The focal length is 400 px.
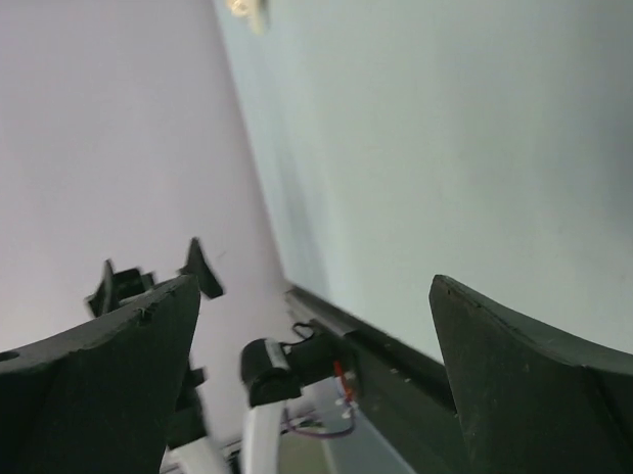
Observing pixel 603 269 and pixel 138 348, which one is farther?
pixel 603 269

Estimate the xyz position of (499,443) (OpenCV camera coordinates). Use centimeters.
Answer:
(4.4, 4.9, 9.4)

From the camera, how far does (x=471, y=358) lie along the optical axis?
11.1cm

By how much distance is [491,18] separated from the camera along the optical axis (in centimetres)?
19.2

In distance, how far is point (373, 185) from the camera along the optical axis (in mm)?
359

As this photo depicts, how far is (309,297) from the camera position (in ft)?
2.389

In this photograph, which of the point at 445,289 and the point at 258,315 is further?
the point at 258,315

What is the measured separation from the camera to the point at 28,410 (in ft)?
0.207

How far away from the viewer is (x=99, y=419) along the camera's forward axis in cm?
8.4

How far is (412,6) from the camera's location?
24.2cm

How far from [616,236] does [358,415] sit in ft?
1.737

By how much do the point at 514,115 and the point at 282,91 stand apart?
38.3cm

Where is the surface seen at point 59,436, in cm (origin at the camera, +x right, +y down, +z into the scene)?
(-4.6, 3.6, 7.1)

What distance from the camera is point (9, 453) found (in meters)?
0.063

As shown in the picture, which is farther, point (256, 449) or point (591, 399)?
point (256, 449)

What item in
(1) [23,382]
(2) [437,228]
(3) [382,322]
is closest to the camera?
(1) [23,382]

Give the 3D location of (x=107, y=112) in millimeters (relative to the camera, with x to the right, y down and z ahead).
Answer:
(-418, -249, 795)

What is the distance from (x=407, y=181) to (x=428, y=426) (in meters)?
0.243

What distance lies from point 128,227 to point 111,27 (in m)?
0.402

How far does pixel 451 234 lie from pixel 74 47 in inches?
33.12

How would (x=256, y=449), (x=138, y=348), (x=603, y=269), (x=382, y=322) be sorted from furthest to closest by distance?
(x=256, y=449) → (x=382, y=322) → (x=603, y=269) → (x=138, y=348)

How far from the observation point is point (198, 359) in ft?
2.845

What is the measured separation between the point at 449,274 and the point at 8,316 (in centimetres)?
84.3
